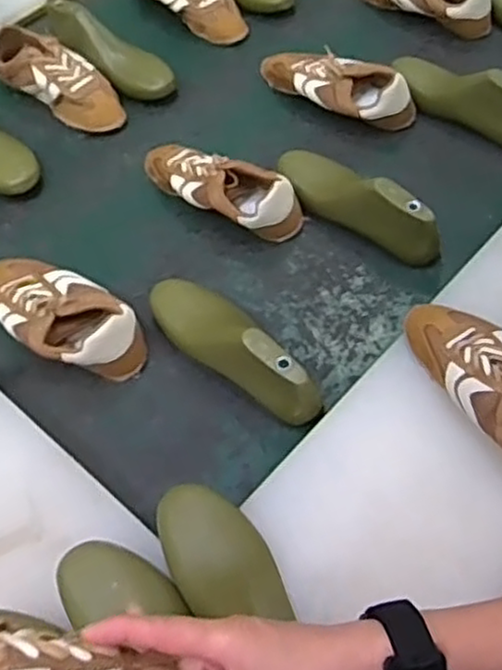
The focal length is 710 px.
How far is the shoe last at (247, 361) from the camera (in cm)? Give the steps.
Opposite edges: (151, 288), (324, 408)
True size ≈ 23.5 cm
Apparent size = √((324 − 151)² + (408 − 288)²) = 211 px
Depth = focal length × true size ÷ apparent size = 710 × 23.5 ÷ 211 = 79.1 cm
